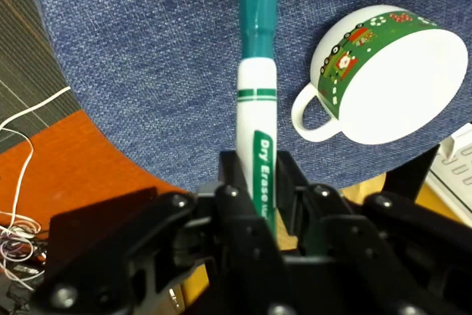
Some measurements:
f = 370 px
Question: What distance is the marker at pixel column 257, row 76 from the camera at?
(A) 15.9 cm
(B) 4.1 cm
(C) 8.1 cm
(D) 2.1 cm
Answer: (A) 15.9 cm

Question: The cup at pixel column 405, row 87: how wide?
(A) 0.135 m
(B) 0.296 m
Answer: (A) 0.135 m

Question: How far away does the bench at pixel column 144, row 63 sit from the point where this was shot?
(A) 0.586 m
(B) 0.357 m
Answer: (B) 0.357 m

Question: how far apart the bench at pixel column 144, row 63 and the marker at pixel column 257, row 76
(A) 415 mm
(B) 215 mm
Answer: (B) 215 mm

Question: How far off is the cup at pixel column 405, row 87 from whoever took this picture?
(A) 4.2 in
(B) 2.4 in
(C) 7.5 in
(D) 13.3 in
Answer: (D) 13.3 in

